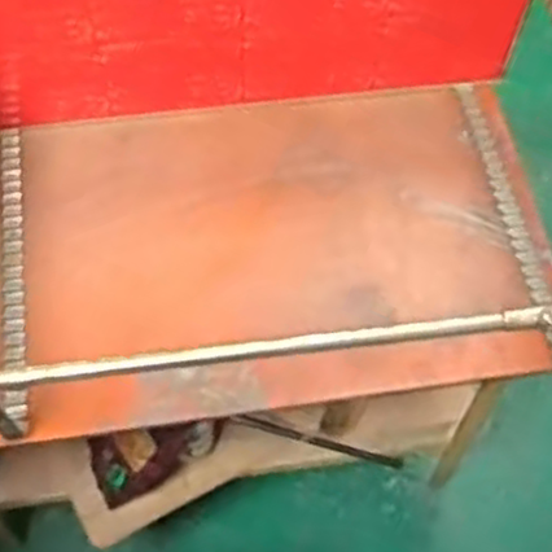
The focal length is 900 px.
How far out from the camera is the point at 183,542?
1204mm

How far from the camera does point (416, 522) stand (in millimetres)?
1232

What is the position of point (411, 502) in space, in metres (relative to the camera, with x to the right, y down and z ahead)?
(0.185, 0.309, 1.241)

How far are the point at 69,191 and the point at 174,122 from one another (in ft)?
0.420

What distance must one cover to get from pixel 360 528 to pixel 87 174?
0.646 metres

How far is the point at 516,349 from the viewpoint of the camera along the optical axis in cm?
78.7

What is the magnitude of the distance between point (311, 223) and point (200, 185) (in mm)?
117

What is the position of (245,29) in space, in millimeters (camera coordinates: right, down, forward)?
(-28, -225, 812)

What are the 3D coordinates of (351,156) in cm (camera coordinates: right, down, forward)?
(7.6, -12.0, 89.7)

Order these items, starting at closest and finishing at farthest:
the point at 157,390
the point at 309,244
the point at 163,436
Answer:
1. the point at 157,390
2. the point at 309,244
3. the point at 163,436

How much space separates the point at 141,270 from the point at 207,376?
0.131 metres

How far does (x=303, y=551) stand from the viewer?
4.028 feet

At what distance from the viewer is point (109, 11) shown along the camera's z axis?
77.1 cm

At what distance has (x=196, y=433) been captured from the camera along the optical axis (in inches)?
39.43

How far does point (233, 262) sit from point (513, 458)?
633 mm

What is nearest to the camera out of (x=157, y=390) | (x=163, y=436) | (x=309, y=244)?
(x=157, y=390)

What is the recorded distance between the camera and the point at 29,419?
739 mm

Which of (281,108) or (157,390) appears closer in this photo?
(157,390)

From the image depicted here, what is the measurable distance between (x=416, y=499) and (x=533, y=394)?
0.252m

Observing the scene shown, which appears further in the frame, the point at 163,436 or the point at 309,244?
the point at 163,436

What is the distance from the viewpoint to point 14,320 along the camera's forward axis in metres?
0.792

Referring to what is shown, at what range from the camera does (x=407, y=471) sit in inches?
49.88

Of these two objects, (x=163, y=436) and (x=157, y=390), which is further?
(x=163, y=436)
